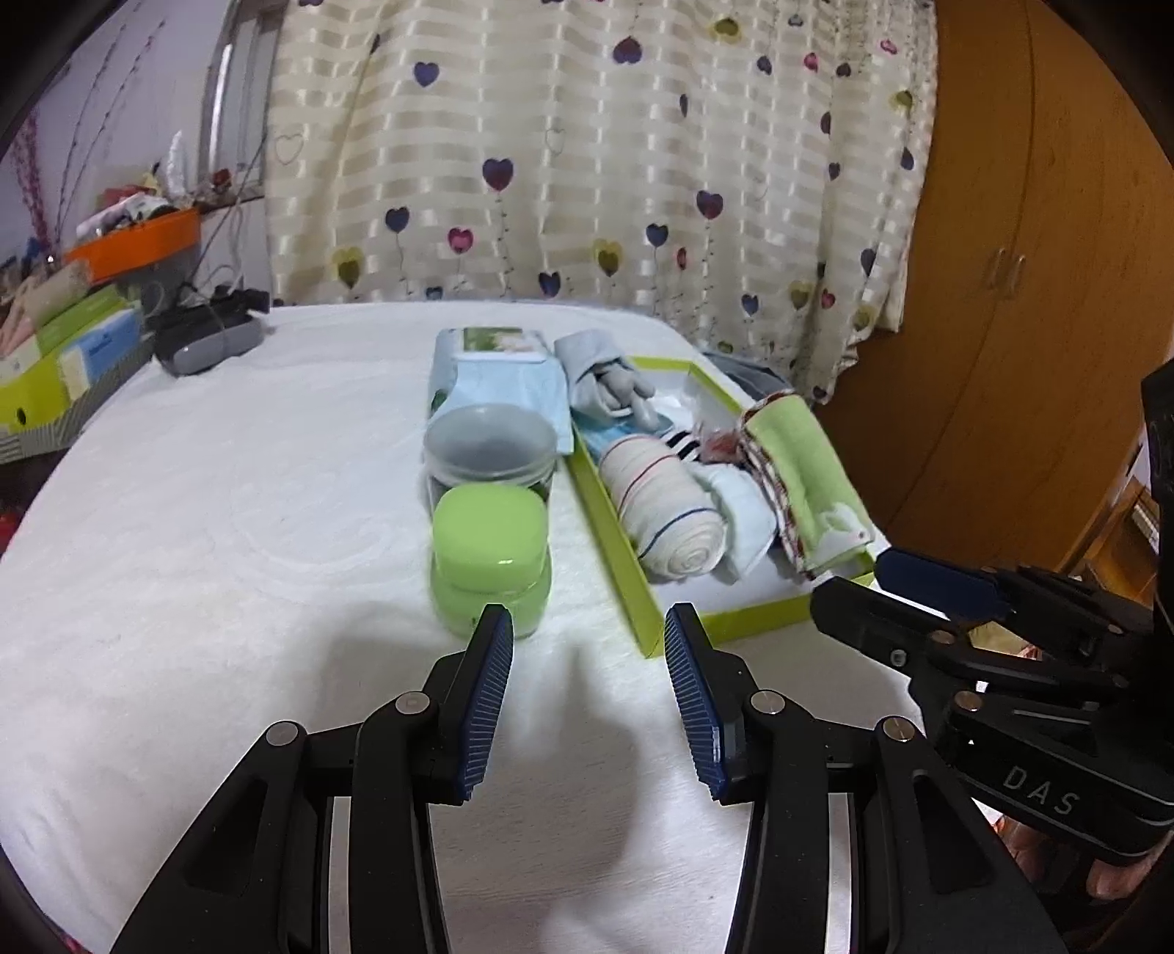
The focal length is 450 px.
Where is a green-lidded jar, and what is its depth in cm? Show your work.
Pixel: (488, 562)
Opposite edges: (430, 562), (551, 562)
Span in the image = 551 - 430 = 121 px
True span ≈ 4.9 cm
Distance = focal length · true span / span in the image = 450 · 4.9 / 121 = 18.2 cm
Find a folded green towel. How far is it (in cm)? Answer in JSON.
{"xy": [803, 470], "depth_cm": 25.0}
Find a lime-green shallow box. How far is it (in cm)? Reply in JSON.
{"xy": [624, 566], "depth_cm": 22.3}
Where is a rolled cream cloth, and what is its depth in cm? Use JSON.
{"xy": [671, 503], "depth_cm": 20.7}
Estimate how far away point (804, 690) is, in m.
0.198
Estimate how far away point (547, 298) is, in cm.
74.4
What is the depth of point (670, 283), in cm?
83.5
